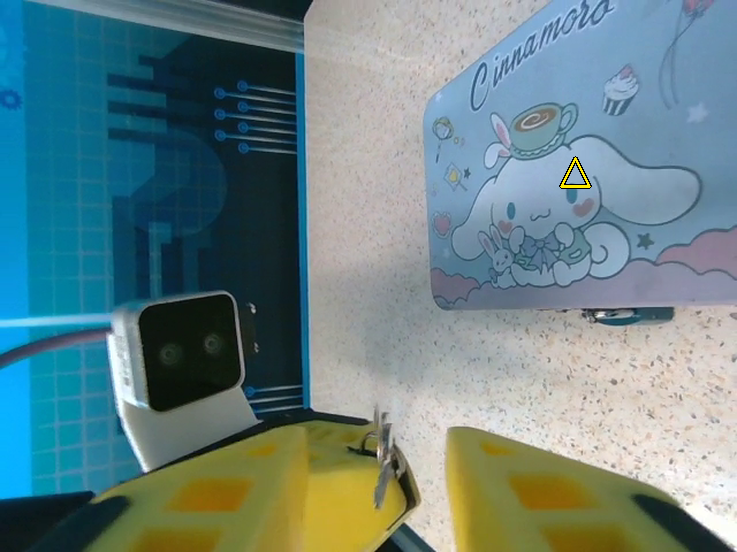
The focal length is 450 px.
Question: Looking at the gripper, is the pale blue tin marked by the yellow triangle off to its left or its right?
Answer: Right.

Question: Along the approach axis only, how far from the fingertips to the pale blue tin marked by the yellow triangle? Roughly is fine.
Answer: 11 cm.

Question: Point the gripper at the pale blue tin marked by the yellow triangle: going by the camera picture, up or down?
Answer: Up.

